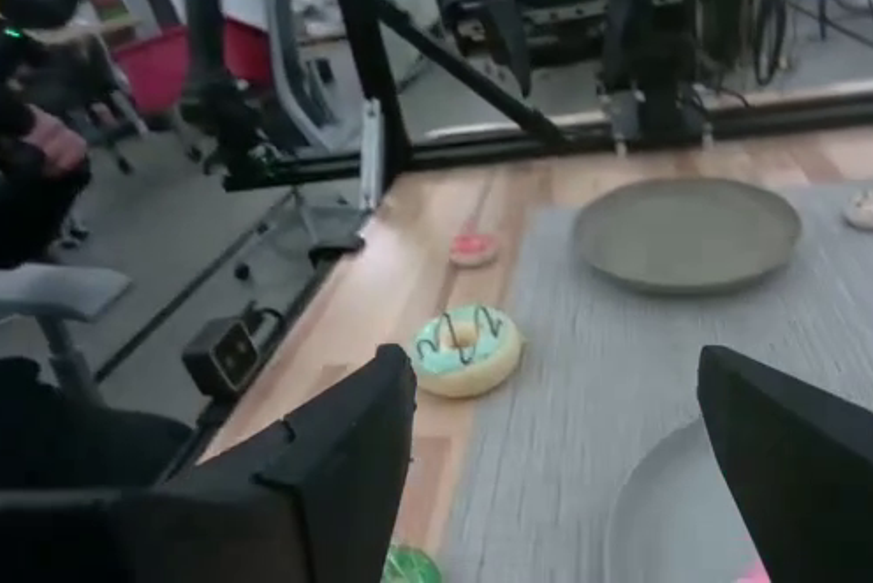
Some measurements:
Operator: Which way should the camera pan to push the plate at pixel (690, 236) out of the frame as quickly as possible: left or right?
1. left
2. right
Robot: 1.
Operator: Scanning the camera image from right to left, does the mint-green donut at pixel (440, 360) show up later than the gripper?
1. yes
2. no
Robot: 1.
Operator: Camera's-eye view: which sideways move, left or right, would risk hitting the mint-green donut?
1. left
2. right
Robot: 1.
